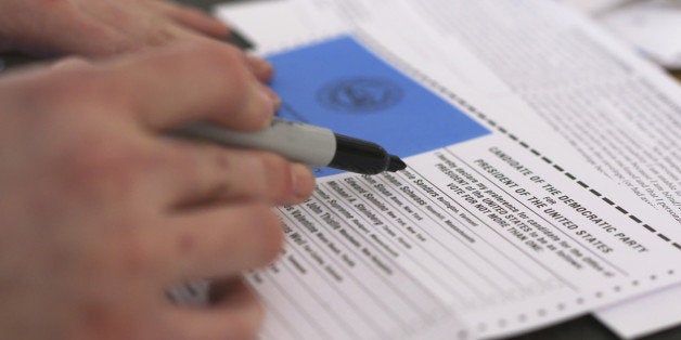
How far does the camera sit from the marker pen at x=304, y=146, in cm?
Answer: Its depth is about 43 cm.
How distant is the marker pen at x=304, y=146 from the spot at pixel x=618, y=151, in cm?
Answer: I'd say 15 cm.
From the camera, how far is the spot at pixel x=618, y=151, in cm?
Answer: About 51 cm.
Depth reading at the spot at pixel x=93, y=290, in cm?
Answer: It's about 36 cm away.
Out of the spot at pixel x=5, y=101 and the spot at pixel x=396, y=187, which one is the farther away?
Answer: The spot at pixel x=396, y=187 is more distant.
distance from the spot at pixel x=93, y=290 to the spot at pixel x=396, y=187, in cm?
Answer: Best guess: 15 cm.
